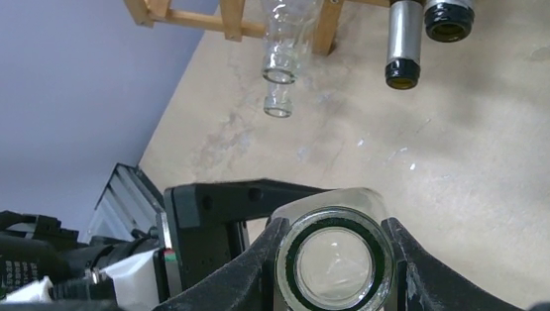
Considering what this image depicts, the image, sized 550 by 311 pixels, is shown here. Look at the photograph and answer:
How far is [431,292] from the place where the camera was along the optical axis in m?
0.08

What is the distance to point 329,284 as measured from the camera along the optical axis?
11.5cm

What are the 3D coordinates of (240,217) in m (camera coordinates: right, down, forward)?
(-0.018, 0.033, 0.233)

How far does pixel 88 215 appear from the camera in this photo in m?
0.84

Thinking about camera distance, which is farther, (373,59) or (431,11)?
(373,59)

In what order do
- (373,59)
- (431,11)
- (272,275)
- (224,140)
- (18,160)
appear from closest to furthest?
1. (272,275)
2. (431,11)
3. (373,59)
4. (224,140)
5. (18,160)

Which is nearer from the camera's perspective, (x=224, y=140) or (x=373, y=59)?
(x=373, y=59)

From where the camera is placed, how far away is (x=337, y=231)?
0.381 ft

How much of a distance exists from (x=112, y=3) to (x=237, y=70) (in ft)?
0.75

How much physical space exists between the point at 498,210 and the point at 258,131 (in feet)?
1.09

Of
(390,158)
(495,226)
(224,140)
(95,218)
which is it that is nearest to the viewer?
(495,226)

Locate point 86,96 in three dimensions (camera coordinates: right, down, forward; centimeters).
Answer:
(-29.8, -9.3, 75.0)

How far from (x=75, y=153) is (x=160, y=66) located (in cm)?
20.2

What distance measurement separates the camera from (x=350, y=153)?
0.46 metres

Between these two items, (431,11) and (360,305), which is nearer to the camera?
(360,305)

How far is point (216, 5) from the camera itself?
79.3 centimetres

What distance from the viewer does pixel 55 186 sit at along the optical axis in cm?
78.8

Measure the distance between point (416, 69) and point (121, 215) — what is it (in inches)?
23.37

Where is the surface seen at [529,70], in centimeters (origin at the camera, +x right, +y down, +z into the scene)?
(22.0, -7.4, 34.7)

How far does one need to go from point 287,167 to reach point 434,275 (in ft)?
1.44

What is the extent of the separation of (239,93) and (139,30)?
0.23 meters

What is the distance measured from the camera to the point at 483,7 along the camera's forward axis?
39.7 cm

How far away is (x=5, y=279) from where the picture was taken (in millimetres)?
220
